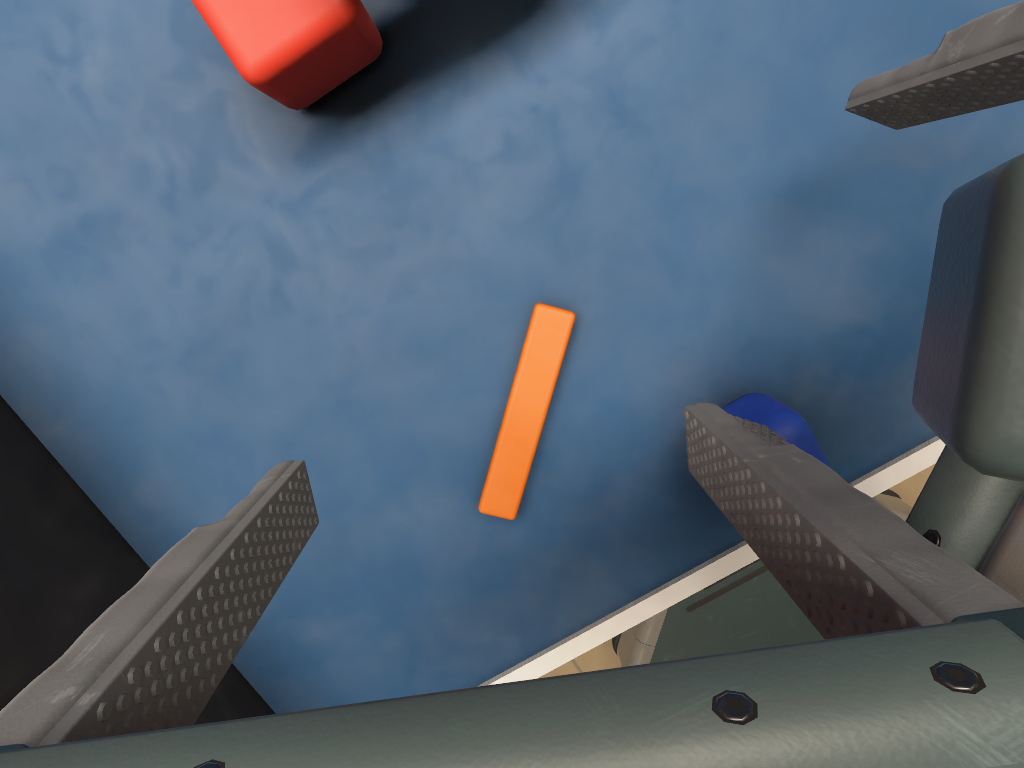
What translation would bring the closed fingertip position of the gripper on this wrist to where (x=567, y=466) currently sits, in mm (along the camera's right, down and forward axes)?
(35, 18, 127)

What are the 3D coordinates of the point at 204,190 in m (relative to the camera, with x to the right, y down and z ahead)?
(-0.151, -0.095, 0.295)

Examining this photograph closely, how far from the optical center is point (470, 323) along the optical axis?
1.028ft

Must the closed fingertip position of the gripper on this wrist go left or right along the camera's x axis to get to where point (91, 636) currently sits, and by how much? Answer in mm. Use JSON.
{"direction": "left", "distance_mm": 76}

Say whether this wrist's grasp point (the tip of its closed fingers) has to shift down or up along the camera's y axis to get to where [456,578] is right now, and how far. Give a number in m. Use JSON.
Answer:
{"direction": "down", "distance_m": 0.085}

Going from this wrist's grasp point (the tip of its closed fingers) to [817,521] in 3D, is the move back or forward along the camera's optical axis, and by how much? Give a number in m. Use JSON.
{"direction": "back", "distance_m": 0.086}

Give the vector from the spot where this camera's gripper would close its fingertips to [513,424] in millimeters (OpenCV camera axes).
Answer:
(5, -6, 112)

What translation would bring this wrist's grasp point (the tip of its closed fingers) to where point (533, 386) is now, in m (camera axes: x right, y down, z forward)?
(0.016, -0.026, 0.108)

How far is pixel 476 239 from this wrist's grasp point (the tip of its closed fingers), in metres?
0.140

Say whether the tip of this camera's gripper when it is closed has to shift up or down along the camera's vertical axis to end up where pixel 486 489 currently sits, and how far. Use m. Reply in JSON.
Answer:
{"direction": "down", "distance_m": 0.030}

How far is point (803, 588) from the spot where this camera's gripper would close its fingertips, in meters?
0.105

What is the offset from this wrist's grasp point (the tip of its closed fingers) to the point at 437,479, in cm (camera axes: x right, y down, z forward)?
(-3.7, 2.5, 12.7)

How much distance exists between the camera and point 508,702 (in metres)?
0.070

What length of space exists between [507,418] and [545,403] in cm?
2.2

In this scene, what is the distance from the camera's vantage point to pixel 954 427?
0.152 feet

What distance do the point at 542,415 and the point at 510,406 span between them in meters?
0.018

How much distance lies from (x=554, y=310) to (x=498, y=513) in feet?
0.378

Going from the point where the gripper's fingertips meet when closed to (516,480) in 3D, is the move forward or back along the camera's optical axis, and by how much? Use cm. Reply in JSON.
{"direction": "forward", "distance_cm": 12.0}

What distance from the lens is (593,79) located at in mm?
287

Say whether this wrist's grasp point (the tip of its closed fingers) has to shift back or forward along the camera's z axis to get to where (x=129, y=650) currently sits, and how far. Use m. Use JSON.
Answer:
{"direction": "back", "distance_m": 0.096}
